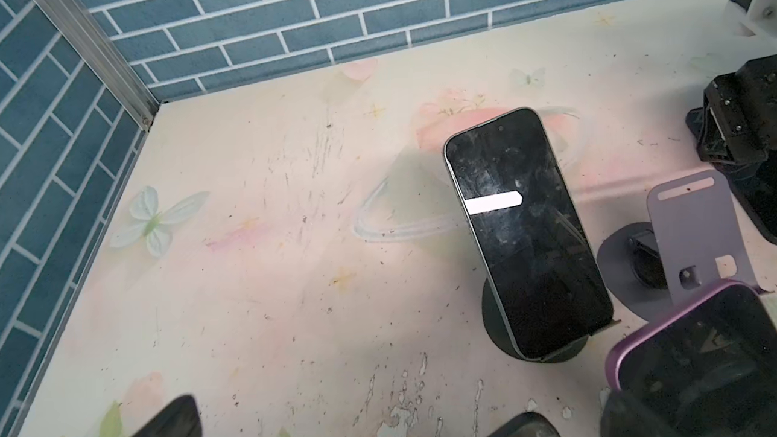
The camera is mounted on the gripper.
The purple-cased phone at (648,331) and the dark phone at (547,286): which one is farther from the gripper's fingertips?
the dark phone
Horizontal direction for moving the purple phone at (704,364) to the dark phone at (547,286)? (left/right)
left
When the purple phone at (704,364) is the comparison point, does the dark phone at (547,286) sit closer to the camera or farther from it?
farther
